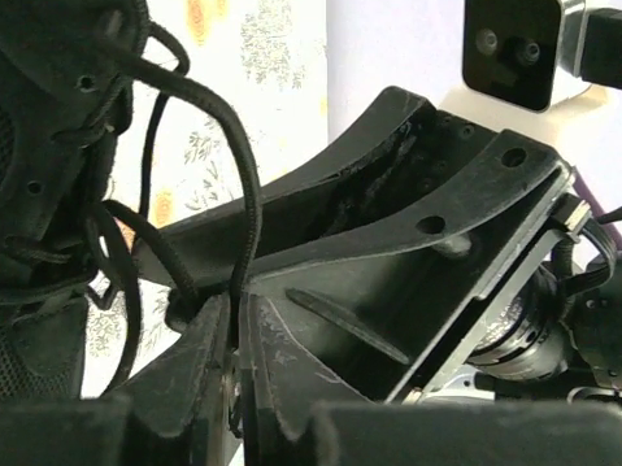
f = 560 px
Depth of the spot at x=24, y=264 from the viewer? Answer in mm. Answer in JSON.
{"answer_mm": 142}
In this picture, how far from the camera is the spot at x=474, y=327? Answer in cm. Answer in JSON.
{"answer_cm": 18.6}
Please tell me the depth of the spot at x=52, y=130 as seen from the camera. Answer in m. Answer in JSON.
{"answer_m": 0.131}
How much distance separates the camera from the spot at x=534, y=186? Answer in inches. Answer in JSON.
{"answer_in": 6.7}
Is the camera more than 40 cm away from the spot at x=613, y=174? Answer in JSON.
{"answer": true}
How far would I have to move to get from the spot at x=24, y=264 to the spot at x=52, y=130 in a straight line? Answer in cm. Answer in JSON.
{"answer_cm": 3.8}
